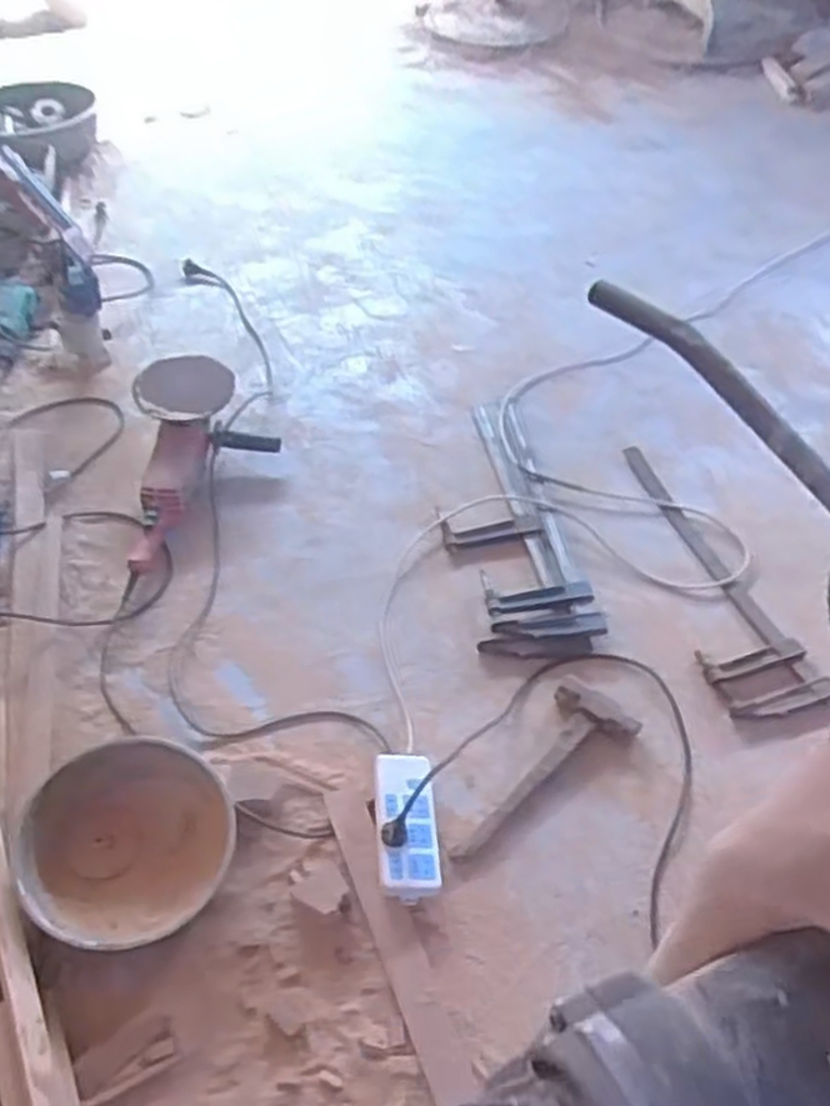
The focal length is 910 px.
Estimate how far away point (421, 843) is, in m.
1.198
